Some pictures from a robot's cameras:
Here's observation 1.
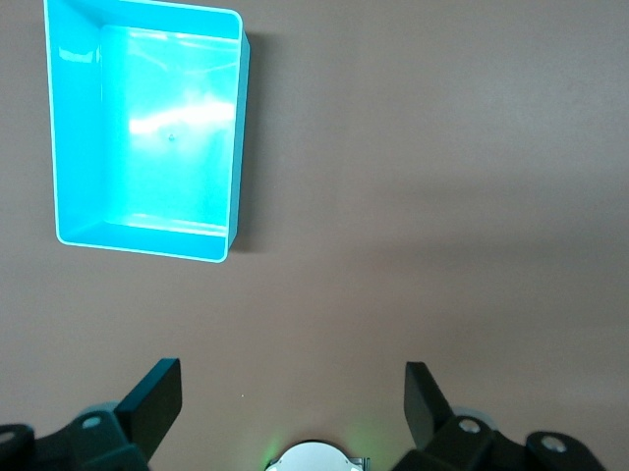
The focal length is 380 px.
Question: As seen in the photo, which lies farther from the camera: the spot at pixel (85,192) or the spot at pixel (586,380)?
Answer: spot at pixel (586,380)

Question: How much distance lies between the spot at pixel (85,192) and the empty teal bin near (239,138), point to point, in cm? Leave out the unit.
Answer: 25.7

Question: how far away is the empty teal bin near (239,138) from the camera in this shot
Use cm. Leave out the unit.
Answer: 55.7

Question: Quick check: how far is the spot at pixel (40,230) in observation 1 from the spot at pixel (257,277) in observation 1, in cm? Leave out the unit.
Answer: 37.3

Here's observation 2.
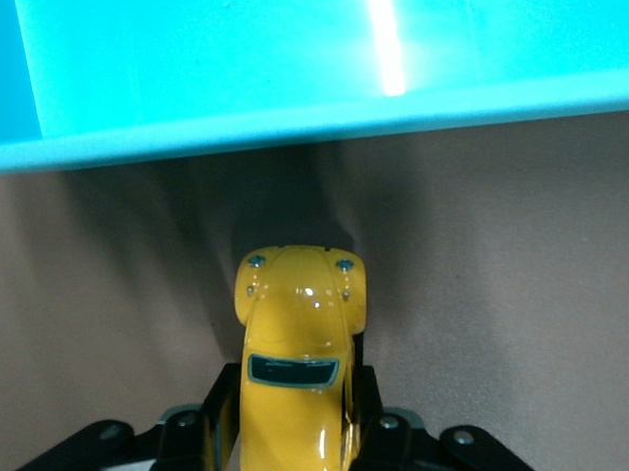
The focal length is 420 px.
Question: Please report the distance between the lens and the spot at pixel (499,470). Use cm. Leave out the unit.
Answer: 9.4

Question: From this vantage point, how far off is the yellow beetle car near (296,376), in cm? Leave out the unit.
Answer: 13.4

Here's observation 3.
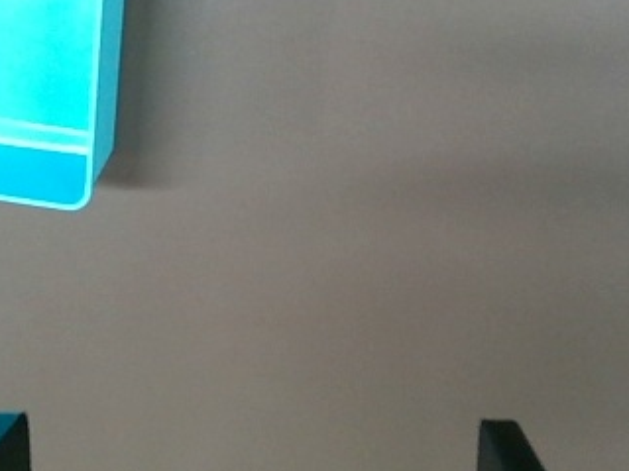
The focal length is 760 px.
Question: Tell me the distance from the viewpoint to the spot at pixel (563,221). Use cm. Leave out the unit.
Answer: 62.7

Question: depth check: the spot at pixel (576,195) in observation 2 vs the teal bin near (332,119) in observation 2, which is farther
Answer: spot at pixel (576,195) in observation 2

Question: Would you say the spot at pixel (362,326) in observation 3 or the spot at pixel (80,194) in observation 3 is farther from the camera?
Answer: spot at pixel (362,326) in observation 3

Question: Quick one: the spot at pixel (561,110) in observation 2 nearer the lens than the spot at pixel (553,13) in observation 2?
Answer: yes

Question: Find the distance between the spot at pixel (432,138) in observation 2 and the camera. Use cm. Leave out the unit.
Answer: 15.4

